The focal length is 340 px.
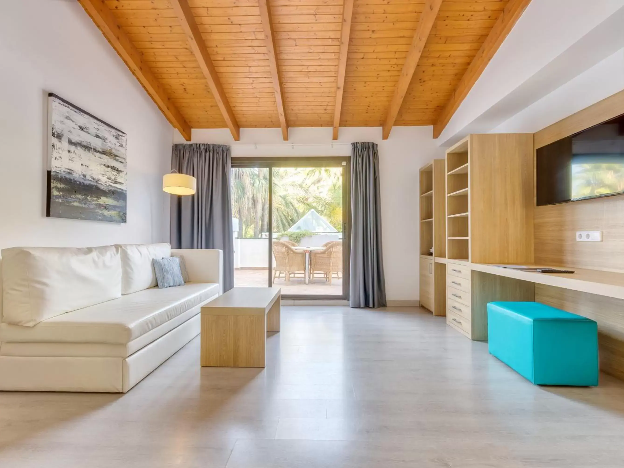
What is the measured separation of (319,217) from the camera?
220 inches

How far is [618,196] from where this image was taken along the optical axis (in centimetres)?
226

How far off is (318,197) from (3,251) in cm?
404

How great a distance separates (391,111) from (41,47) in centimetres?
356

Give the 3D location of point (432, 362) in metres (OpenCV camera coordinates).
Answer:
(0.90, 0.95, 2.56)

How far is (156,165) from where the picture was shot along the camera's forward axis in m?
4.43

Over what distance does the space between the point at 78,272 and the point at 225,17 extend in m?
2.59

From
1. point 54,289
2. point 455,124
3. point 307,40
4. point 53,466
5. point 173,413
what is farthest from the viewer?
point 455,124

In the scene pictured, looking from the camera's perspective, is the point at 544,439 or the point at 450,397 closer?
the point at 544,439

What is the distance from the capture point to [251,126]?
15.9 feet

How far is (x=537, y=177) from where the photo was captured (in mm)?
3009

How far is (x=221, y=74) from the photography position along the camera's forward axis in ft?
12.7

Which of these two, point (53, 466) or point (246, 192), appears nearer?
point (53, 466)

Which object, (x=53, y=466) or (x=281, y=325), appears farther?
(x=281, y=325)

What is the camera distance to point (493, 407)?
73.7 inches

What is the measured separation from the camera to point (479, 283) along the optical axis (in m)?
3.20

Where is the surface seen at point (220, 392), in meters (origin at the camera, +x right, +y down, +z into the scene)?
(-0.55, 0.94, 2.02)

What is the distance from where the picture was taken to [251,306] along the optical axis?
250 cm

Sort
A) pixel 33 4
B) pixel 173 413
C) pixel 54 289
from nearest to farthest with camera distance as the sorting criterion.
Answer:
pixel 173 413 < pixel 54 289 < pixel 33 4

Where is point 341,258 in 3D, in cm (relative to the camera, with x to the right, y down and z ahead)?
(44, 37, 513)

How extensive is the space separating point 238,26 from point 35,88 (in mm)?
1816

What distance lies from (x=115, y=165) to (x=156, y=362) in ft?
7.23

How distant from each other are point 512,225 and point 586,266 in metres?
0.72
